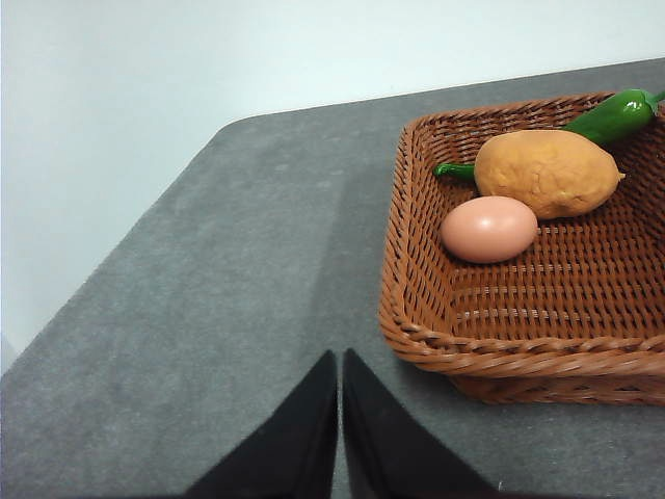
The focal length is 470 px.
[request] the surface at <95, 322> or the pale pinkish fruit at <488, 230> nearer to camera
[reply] The pale pinkish fruit at <488, 230> is closest.
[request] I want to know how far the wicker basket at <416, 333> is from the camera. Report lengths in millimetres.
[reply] It's roughly 206 millimetres from the lens.
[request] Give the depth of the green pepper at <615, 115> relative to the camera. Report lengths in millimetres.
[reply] The camera is 343 millimetres from the green pepper at <615, 115>.
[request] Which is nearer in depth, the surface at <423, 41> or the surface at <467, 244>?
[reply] That's the surface at <467, 244>.
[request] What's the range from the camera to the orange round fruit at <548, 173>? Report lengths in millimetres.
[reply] About 307 millimetres from the camera.
